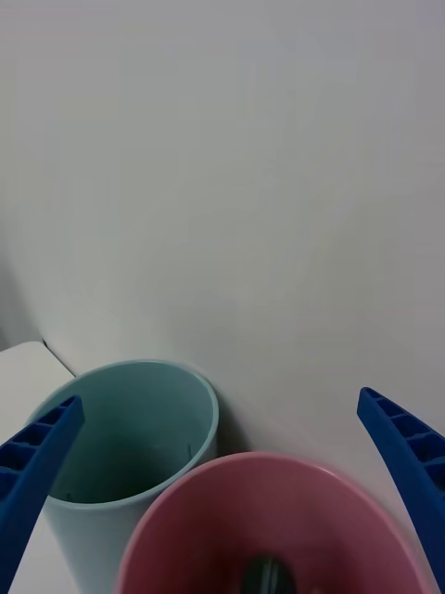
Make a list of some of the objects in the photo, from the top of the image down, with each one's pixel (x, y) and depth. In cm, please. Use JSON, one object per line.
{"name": "light blue cup", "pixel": [148, 423], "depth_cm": 40.4}
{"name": "pink cup", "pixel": [200, 535], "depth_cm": 27.1}

